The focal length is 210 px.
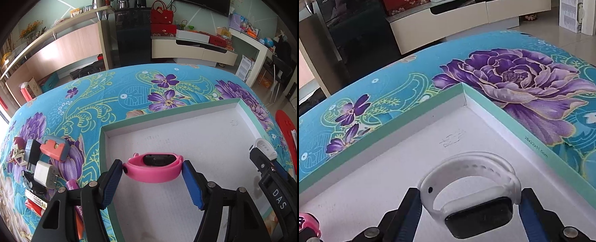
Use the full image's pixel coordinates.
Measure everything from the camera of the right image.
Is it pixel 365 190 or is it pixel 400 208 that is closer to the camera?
pixel 400 208

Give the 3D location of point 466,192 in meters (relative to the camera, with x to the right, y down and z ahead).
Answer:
(0.015, 0.059, 0.166)

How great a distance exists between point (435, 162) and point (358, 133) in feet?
0.43

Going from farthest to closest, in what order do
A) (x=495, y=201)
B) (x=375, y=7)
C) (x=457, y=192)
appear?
(x=375, y=7) > (x=457, y=192) > (x=495, y=201)

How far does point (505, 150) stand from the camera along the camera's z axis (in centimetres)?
18.4

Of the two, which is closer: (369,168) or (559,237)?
(559,237)

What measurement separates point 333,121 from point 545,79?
12.73 inches

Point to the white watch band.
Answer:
[474,194]

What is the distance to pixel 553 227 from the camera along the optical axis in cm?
7.0

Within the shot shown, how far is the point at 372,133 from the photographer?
0.21 meters

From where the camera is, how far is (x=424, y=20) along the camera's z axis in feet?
3.83

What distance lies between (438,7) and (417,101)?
1.13 metres

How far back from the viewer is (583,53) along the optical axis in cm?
108.1

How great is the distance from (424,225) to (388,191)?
2.14 inches

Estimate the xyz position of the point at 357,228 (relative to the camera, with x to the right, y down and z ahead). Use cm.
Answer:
(-8.8, 9.9, 16.4)

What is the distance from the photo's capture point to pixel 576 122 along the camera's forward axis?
18.1 centimetres

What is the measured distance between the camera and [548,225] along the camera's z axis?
0.07m

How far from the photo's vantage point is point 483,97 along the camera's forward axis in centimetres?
20.4
